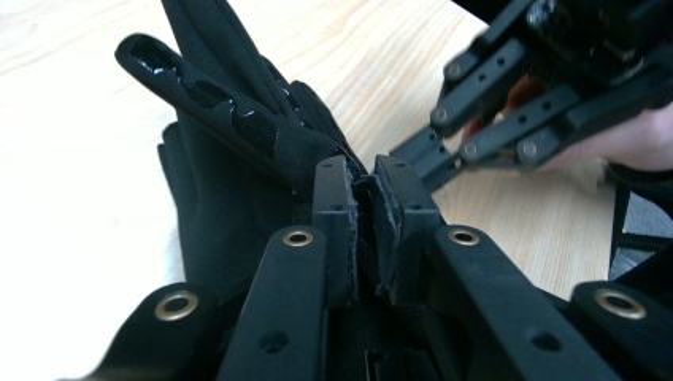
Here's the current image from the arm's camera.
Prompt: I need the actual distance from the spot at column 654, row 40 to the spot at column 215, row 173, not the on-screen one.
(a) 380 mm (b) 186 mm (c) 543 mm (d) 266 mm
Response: b

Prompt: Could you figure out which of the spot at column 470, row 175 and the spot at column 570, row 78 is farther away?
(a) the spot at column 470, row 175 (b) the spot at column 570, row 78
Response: a

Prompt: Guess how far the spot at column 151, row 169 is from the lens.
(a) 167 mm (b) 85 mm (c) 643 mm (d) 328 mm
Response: a

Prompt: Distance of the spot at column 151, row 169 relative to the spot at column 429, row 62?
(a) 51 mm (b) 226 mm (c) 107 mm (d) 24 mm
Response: b

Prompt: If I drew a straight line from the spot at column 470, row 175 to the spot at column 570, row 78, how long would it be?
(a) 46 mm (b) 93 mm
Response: b

